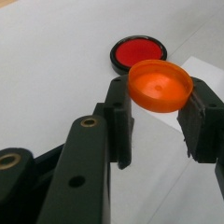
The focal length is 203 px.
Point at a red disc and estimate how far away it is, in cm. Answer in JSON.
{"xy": [138, 52], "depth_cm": 24.5}
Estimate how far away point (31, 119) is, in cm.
20.6
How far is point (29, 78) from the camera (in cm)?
24.0
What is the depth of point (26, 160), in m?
0.057
